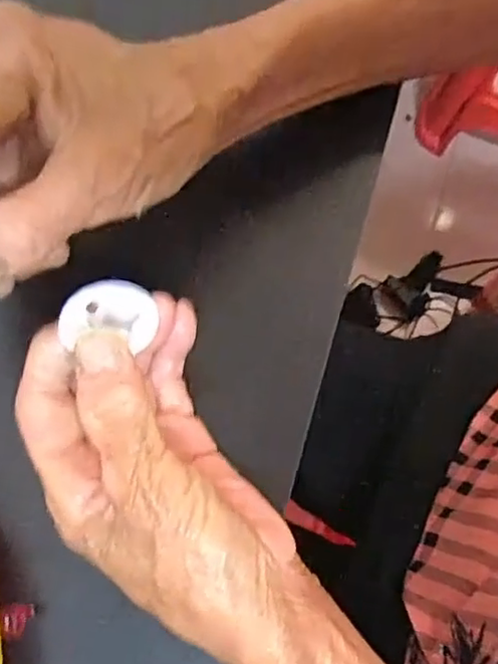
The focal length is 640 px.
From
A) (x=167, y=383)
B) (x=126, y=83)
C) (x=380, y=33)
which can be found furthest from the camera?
(x=380, y=33)

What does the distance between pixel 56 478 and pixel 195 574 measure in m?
0.061

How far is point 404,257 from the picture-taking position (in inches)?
54.00

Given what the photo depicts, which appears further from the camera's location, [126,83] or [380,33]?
[380,33]

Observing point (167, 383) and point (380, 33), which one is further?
point (380, 33)

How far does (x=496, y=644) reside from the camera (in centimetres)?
28.6

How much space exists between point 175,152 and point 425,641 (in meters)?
0.280

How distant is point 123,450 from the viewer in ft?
0.624

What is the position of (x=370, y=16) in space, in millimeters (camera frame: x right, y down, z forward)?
(43, -113, 274)

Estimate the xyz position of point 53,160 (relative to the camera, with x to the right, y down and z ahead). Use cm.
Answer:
(-6.3, -5.2, 21.3)

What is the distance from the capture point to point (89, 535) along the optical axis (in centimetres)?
20.1

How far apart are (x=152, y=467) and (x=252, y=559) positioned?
1.74 inches

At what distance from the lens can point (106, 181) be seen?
0.214 meters

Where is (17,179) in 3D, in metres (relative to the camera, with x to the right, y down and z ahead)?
(-0.086, -0.053, 0.243)

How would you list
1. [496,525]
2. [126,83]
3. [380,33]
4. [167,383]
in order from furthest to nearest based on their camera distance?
[496,525] → [380,33] → [167,383] → [126,83]

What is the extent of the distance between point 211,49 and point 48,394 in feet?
0.435

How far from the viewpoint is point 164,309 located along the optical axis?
0.230 m

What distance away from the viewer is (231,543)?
0.627 ft

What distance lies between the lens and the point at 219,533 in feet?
0.623

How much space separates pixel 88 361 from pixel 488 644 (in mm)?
236

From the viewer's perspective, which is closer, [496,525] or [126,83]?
[126,83]

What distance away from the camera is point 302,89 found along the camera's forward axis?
0.276m
